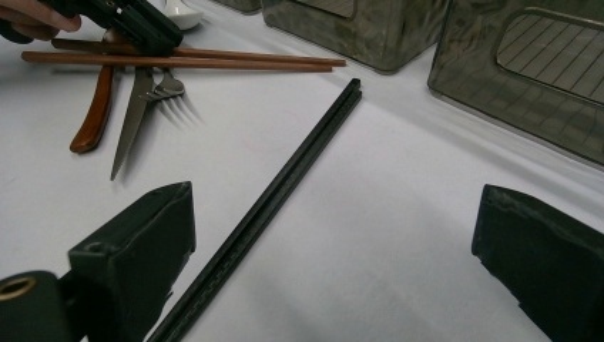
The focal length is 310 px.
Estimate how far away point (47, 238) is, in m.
0.160
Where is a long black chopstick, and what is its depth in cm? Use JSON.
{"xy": [187, 309], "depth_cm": 12.8}
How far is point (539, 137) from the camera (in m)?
0.169
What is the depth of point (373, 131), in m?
0.189
